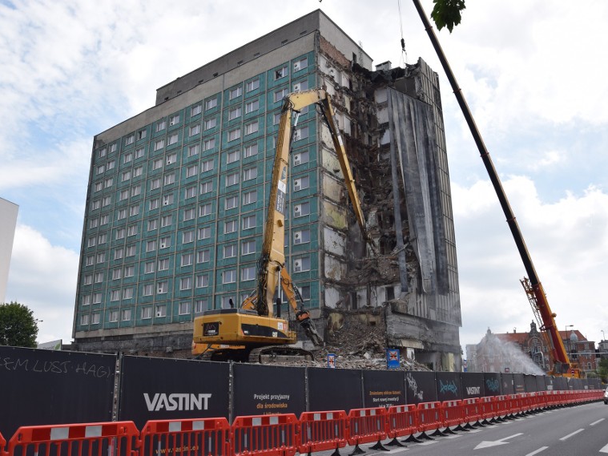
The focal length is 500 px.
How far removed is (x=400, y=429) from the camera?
14023mm

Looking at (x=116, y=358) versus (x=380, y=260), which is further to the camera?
(x=380, y=260)

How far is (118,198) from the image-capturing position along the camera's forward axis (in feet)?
204

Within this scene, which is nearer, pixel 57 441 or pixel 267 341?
pixel 57 441

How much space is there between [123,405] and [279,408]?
4.35m

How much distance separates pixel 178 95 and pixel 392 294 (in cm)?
3562

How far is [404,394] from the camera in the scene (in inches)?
665

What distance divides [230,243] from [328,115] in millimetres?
20142

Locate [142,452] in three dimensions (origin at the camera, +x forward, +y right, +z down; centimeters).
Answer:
(722, -233, 325)

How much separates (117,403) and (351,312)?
35117 mm

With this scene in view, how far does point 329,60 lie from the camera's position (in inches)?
1950

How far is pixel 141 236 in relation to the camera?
190ft

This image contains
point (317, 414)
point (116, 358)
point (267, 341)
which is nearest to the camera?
point (116, 358)

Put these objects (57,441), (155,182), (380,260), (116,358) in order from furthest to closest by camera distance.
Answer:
(155,182), (380,260), (116,358), (57,441)

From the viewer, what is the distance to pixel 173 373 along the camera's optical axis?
9819 millimetres

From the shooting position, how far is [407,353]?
40.5 metres

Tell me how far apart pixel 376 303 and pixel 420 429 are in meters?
29.4

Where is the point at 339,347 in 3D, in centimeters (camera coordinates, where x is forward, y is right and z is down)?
(4026, 280, 952)

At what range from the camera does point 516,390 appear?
25973mm

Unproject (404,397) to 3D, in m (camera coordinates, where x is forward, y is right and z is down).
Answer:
(16.84, 3.33, 5.62)

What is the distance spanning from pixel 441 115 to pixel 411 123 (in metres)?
10.2

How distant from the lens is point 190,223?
5372 cm

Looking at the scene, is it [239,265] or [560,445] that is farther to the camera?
[239,265]
